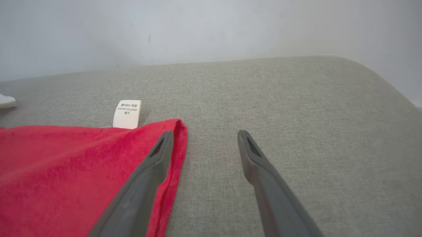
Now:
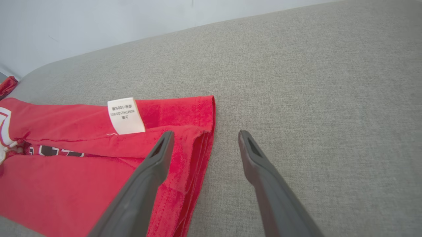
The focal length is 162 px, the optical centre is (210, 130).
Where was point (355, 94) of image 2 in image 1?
[329, 182]
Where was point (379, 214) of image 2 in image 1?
out of view
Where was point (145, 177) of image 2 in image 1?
on the gripper
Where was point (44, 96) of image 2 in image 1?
out of view
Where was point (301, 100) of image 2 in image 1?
hidden
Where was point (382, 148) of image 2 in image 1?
out of view
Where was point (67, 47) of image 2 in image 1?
out of view
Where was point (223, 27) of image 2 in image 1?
[180, 73]
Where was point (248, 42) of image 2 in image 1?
[207, 99]
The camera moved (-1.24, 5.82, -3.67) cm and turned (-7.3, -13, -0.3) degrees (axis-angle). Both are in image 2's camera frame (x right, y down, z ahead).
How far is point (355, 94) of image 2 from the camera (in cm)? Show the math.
In image 1: (329, 182)
Lens distortion: too large to triangulate
Depth ≈ 13.8 cm
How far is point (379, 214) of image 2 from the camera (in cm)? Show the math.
In image 1: out of view, so can't triangulate
Depth ≈ 9.4 cm
